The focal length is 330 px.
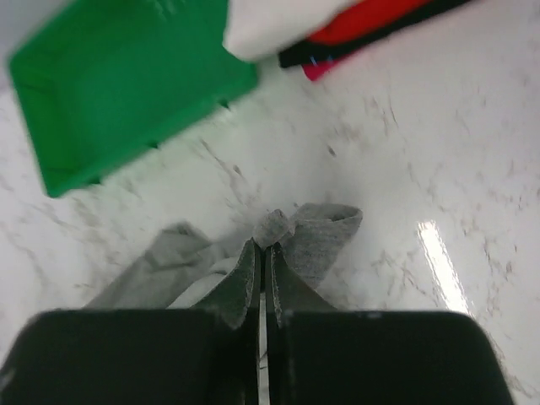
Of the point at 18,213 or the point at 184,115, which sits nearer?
the point at 184,115

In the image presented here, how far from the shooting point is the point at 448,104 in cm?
35.9

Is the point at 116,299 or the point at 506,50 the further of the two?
the point at 116,299

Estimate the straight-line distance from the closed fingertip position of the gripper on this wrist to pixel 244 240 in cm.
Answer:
30.4

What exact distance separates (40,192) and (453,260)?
66.1 centimetres

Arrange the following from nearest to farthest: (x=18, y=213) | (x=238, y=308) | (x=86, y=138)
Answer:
1. (x=238, y=308)
2. (x=86, y=138)
3. (x=18, y=213)

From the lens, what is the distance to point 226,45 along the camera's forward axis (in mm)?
328

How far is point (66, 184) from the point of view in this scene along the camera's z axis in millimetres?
477

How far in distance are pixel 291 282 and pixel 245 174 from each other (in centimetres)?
35.8

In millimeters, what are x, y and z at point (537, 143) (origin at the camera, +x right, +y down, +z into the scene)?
(274, -61, 332)

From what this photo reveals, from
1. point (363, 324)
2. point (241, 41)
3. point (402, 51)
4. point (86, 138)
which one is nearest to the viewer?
point (363, 324)

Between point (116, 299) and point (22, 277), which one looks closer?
point (116, 299)

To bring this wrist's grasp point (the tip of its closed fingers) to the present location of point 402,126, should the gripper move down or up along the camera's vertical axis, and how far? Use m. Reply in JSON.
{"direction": "up", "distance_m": 0.108}

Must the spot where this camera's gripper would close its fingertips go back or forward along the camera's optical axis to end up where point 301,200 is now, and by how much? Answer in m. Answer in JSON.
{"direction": "forward", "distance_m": 0.271}

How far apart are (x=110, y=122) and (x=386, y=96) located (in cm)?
41.7

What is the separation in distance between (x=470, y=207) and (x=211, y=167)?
0.323m

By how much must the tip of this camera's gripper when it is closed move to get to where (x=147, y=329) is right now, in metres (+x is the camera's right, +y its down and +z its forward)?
(-0.010, -0.008, -0.116)

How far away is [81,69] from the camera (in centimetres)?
54.4

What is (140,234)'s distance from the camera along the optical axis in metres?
0.510

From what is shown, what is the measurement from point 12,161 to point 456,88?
73.5 cm

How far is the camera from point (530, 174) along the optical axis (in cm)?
33.5

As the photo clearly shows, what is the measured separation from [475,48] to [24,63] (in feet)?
2.100

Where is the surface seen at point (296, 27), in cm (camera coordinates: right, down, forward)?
(2.6, -16.4, 30.5)

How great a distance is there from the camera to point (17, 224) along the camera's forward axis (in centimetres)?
61.1

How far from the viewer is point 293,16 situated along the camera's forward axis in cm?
29.8

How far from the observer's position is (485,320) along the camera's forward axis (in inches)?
13.82

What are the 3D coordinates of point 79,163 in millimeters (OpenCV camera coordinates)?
(-316, -67, 547)
